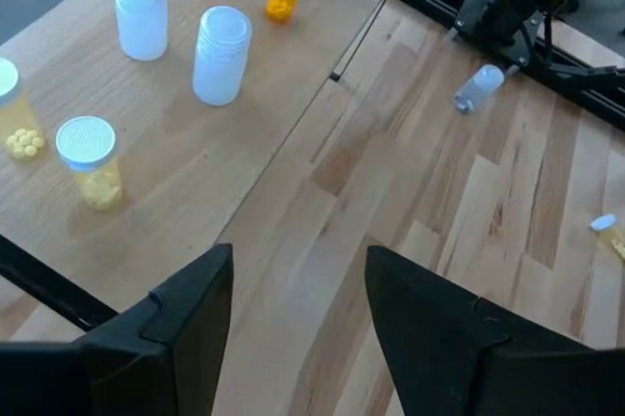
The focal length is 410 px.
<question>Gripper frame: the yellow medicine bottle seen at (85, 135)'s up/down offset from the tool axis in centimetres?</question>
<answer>up: 1.6</answer>
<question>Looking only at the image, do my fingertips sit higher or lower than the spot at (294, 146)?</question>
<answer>lower</answer>
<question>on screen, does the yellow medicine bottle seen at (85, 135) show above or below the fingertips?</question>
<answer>above</answer>
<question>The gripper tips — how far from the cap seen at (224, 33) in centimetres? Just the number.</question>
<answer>17.9</answer>
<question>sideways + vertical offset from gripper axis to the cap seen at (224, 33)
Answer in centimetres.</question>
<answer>left: 3.8 / up: 6.4</answer>
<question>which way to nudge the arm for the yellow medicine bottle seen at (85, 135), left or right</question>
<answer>left</answer>
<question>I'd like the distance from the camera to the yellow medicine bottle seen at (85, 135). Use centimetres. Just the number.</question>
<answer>19.1</answer>
